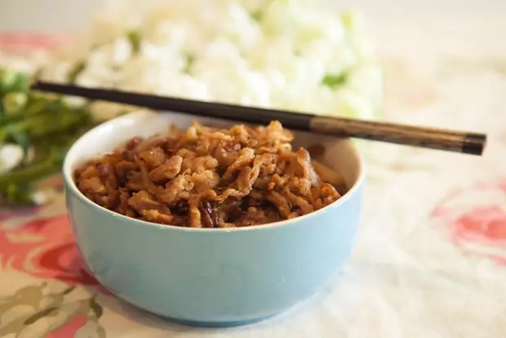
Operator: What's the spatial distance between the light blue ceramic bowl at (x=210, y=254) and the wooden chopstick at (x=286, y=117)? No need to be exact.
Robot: about 4 inches
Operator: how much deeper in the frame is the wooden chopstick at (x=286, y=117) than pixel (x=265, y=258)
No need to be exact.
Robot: about 3 inches
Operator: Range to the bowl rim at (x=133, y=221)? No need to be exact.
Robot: about 15 inches
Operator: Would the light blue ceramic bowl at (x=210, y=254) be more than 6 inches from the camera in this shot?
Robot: yes
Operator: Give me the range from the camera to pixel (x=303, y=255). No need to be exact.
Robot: about 15 inches
